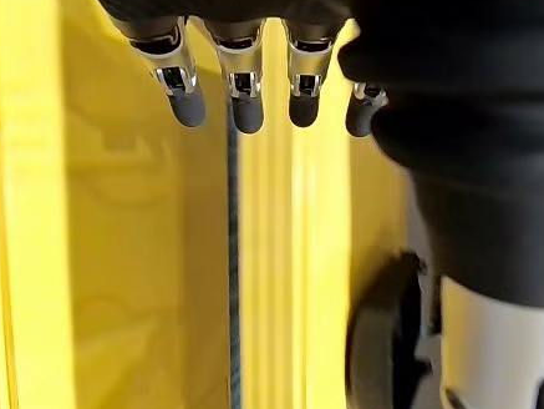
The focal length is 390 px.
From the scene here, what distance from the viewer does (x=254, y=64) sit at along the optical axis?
0.14 metres

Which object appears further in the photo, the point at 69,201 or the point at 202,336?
the point at 202,336

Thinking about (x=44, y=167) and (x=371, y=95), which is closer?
(x=371, y=95)

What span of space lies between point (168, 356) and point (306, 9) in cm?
62.0

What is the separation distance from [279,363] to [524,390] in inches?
7.49

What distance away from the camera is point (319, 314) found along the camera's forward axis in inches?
9.70

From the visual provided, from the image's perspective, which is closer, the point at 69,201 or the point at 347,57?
the point at 347,57

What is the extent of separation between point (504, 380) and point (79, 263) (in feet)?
1.58

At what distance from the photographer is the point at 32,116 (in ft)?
1.35

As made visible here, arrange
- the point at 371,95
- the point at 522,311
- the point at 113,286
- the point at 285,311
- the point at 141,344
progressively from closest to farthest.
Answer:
the point at 522,311 < the point at 371,95 < the point at 285,311 < the point at 113,286 < the point at 141,344

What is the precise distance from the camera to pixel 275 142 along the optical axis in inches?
8.80

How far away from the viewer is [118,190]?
523mm

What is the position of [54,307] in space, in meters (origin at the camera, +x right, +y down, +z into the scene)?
(-0.243, 0.115, 0.431)

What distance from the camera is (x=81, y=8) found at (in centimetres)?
46.9

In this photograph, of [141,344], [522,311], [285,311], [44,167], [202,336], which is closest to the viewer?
[522,311]

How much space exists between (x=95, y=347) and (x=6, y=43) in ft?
1.16

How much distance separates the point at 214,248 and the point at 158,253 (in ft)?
0.56

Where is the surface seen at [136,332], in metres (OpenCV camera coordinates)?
(-0.193, 0.182, 0.547)

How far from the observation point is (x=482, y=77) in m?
0.05

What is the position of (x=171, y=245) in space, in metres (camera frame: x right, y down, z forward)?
(-0.164, 0.067, 0.625)

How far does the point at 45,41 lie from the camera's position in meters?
0.42

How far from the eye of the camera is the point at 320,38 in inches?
4.93

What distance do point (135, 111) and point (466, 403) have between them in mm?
559
